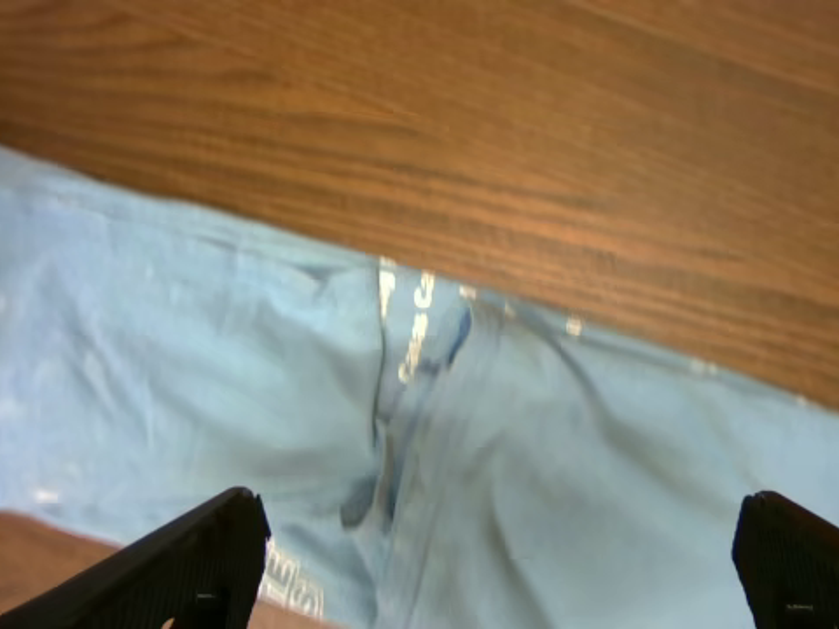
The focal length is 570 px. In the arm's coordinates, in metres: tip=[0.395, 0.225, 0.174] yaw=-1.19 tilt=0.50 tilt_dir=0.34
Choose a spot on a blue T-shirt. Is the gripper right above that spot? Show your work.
Blue T-shirt: at (502, 462)
Where the gripper would land: (493, 410)
Offset right in the picture ≈ 0.004 m
Offset up in the picture ≈ -0.025 m
Picture right, in the arm's axes = (cos(yaw), sin(yaw)) = (cos(-1.19), sin(-1.19)) = (0.372, -0.928)
Picture up, in the arm's axes = (-sin(yaw), cos(yaw)) = (0.928, 0.372)
Move = offset right × picture right + offset up × picture up = 0.004 × (0.372, -0.928) + (-0.025) × (0.928, 0.372) = (-0.022, -0.013) m
Goal = tip + move = (0.395, 0.225) + (-0.022, -0.013) = (0.373, 0.212) m
Distance to move = √((-0.022)² + (-0.013)²) = 0.026 m
Lined up (within 0.02 m)? 0.026 ≥ 0.02, so no
